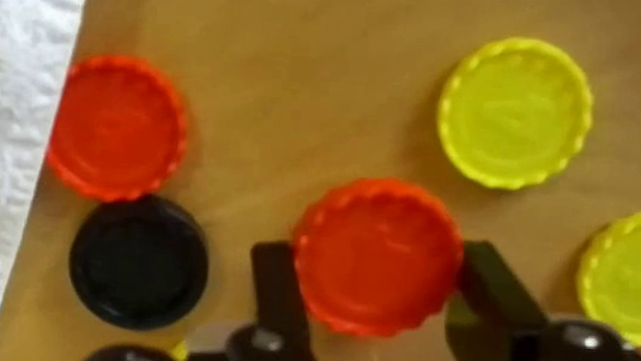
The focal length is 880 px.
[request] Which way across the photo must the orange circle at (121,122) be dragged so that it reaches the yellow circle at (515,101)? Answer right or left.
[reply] Right.
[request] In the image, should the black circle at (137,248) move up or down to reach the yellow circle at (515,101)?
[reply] Up.
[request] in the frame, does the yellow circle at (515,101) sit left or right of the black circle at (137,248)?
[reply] Right.
